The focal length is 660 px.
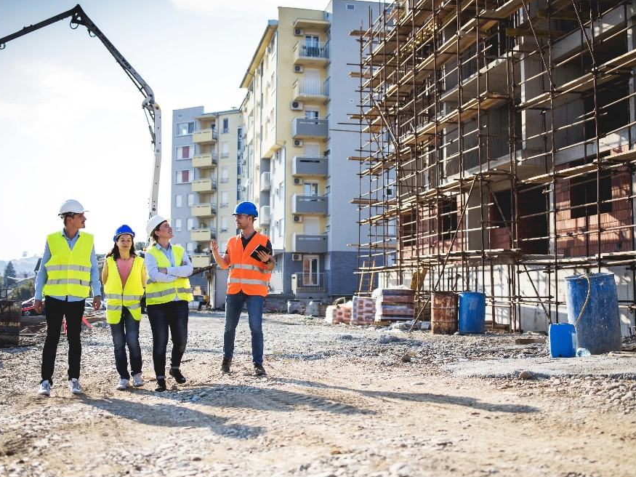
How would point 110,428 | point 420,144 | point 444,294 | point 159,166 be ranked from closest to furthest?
point 110,428 → point 444,294 → point 159,166 → point 420,144

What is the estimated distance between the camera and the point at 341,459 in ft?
12.9

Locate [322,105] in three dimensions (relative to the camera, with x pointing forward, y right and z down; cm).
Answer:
(4667, 30, -939)

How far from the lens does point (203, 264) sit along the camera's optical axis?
6841 cm

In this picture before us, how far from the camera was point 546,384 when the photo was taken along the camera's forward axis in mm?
7008

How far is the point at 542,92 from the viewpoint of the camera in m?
17.8

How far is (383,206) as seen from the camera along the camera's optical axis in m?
25.4

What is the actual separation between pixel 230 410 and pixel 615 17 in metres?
13.7

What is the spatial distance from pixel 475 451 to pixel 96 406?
3625 mm

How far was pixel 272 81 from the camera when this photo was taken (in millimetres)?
48732

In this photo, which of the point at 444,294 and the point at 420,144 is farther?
the point at 420,144

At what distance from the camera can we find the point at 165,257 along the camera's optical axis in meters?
7.44

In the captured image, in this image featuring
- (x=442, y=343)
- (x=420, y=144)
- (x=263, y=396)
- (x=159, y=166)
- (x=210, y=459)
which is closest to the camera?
(x=210, y=459)

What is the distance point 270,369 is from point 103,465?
468 centimetres

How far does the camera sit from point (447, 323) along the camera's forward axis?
50.9ft

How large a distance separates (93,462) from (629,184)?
13480 mm

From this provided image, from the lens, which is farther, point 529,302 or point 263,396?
point 529,302

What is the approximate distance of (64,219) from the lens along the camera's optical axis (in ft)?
23.2

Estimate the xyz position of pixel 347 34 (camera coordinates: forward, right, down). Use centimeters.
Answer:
(4558, 205, -1409)

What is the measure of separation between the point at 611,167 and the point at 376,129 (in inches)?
642

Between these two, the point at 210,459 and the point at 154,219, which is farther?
the point at 154,219

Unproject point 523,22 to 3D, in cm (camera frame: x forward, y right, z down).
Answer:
(1847, 573, -603)

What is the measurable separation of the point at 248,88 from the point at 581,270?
165ft
